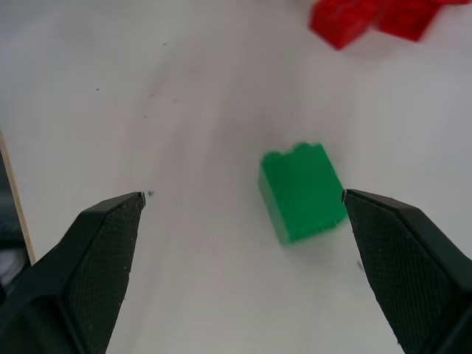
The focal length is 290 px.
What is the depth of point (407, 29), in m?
0.206
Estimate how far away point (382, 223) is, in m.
0.080
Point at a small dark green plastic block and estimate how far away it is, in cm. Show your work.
Pixel: (300, 187)
Edges: (287, 152), (318, 233)
Size in the image = sqrt((318 - 287)**2 + (233 - 152)**2) = 87 px
True size ~ 4.3 cm
Depth = focal length * true size / size in the image = 290 * 4.3 / 87 = 14.3 cm
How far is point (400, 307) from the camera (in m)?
0.071
